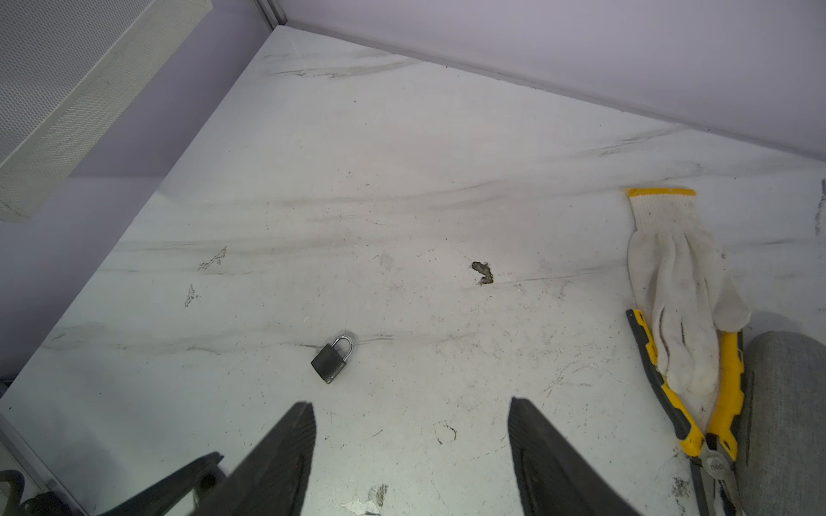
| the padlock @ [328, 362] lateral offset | left by 88mm |
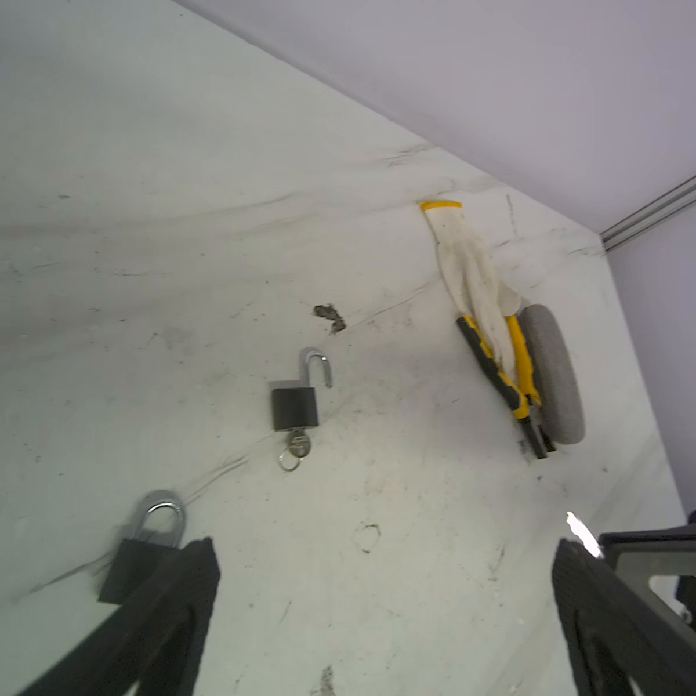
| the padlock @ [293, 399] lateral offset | left by 68mm |
